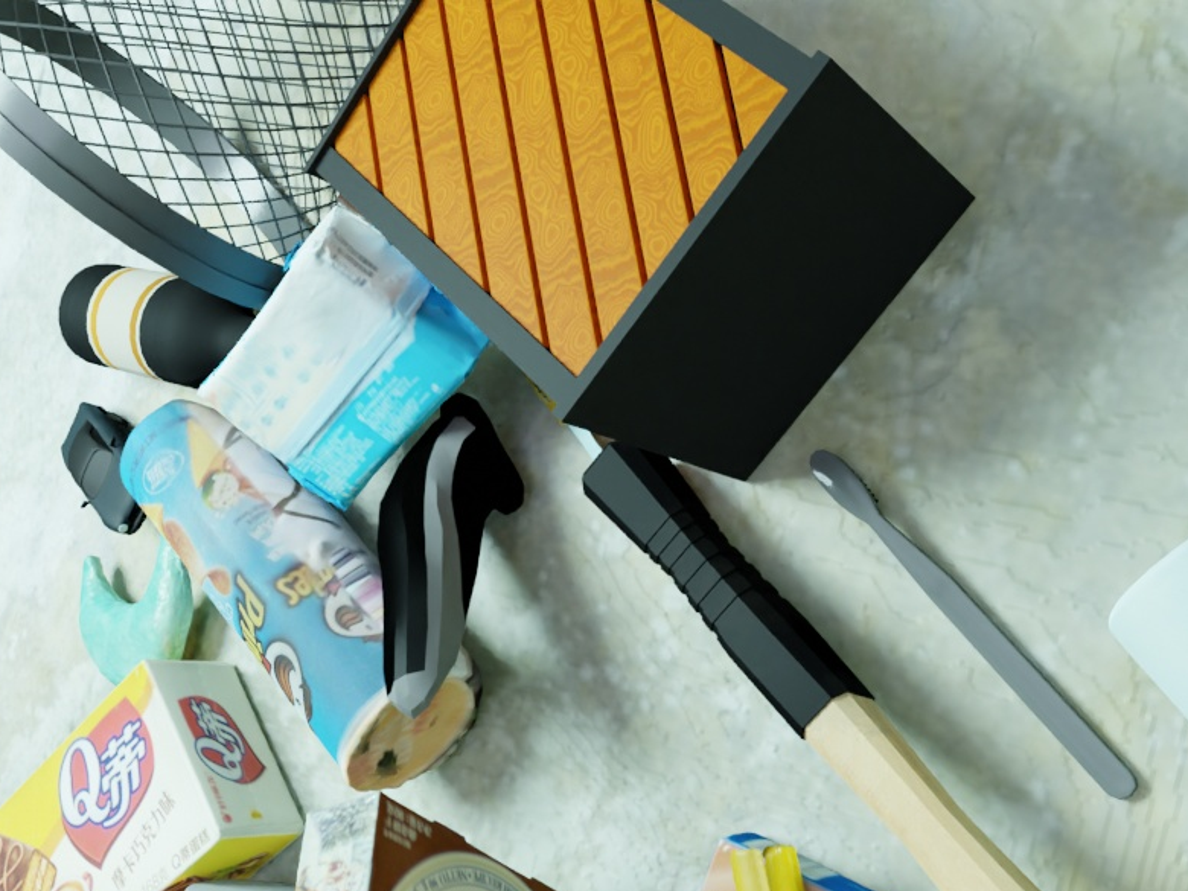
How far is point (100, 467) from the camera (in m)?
0.785
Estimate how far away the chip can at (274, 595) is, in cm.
68.5
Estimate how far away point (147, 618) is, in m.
0.764
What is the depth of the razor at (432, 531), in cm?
61.0
